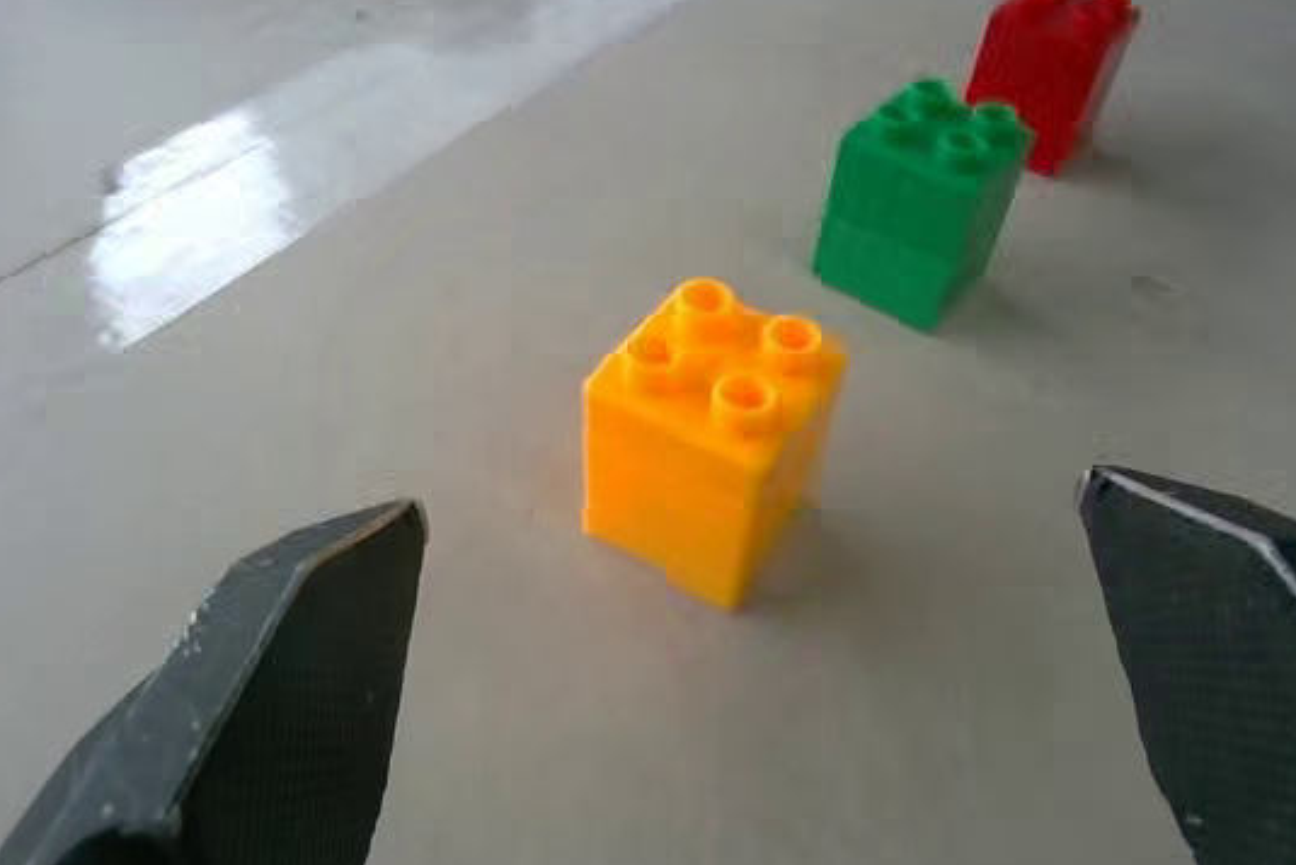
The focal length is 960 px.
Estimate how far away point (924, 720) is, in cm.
14.6
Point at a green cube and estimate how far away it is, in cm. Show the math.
Pixel: (926, 173)
Edges: (875, 306), (955, 96)
Apparent span = sqrt((955 - 875)**2 + (306 - 96)**2) = 225 px
True span ~ 4.6 cm
Depth = focal length * true span / apparent span = 960 * 4.6 / 225 = 19.6 cm
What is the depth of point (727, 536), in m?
0.149
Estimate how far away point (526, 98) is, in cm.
26.4
